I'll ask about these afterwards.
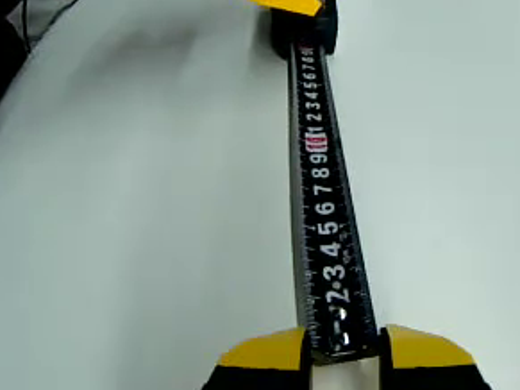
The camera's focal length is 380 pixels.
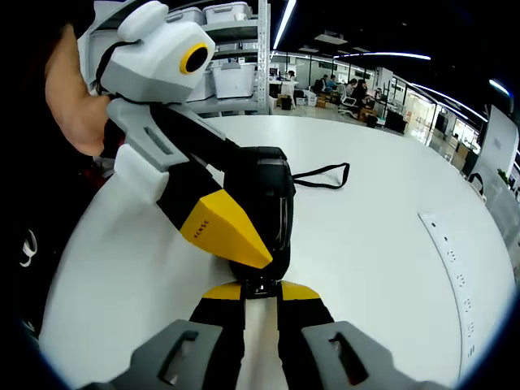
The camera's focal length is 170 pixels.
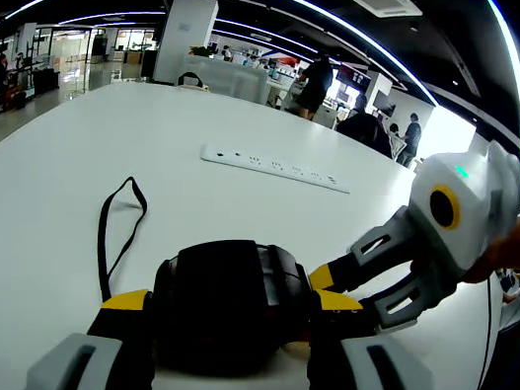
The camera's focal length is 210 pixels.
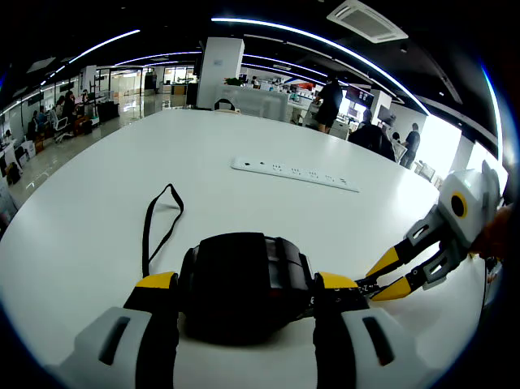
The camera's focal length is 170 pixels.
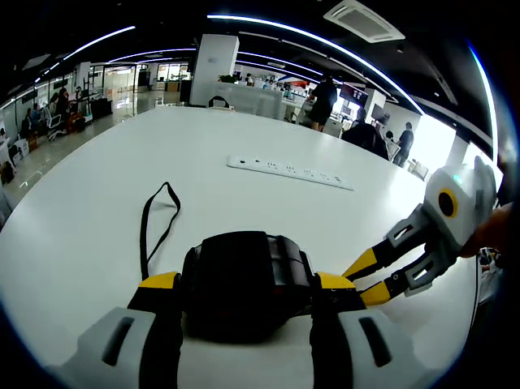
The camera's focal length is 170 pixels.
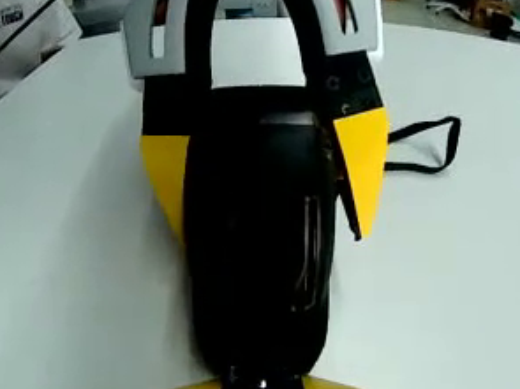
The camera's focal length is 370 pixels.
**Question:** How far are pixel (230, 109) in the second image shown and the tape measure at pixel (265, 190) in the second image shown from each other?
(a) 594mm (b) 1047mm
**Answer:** b

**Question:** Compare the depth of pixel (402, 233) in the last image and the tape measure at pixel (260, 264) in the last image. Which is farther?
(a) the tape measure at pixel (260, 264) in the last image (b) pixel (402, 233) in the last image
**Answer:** b

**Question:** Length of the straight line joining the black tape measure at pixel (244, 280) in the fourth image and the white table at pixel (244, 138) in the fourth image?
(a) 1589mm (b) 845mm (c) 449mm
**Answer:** c

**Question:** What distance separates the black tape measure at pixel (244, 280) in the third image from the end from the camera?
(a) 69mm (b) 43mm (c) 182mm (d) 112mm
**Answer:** a

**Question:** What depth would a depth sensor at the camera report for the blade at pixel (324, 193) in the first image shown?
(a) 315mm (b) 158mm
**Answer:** b

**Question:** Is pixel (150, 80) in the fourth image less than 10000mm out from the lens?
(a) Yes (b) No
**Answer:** a

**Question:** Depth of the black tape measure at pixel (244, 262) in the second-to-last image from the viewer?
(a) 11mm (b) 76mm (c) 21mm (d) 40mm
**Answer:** b

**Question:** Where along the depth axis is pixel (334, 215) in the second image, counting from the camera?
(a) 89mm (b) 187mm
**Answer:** b

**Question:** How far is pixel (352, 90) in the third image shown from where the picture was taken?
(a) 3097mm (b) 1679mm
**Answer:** a

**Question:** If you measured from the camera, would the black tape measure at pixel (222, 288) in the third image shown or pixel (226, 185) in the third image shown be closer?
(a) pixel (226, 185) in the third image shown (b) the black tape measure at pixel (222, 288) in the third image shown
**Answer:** b

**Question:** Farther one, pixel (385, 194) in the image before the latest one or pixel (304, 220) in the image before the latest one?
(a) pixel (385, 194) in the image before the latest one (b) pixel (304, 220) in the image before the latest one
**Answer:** a

